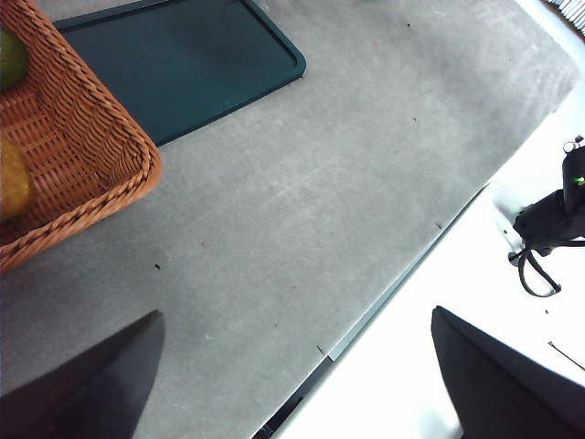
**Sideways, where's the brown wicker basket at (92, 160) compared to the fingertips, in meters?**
Left by 0.175m

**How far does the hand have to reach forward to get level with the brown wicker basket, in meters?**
0.242m

